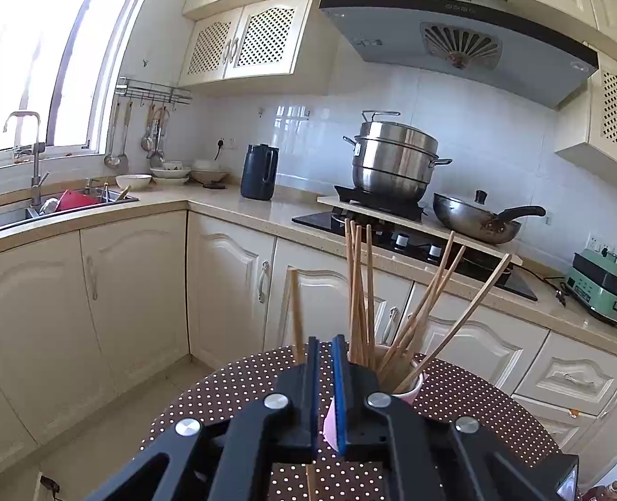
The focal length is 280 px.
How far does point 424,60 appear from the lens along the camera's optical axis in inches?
37.20

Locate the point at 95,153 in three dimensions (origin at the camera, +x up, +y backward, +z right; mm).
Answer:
(481, -1013, -1010)

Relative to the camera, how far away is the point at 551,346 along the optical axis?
0.510 m

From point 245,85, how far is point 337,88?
448mm

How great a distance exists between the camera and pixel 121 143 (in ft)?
3.628

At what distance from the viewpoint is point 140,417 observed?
81.4 centimetres

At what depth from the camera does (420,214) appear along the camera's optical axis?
833 millimetres

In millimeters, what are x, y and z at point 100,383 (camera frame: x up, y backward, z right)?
(-456, -738, -764)

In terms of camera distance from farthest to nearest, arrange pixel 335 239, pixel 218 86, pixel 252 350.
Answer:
1. pixel 218 86
2. pixel 252 350
3. pixel 335 239

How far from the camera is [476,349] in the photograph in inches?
24.20

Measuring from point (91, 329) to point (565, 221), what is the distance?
6.095 ft

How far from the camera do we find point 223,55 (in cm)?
109.8

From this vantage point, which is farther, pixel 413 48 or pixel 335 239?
pixel 413 48

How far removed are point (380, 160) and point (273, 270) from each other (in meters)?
0.478

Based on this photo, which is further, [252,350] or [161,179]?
[161,179]

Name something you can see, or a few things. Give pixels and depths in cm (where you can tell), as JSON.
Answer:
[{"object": "steel pot", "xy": [394, 159], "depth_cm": 82.8}, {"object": "cup", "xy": [408, 387]}, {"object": "pan", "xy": [477, 223], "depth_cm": 70.6}]

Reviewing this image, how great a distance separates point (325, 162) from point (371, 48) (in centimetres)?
60.3

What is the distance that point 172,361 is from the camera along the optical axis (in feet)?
3.588
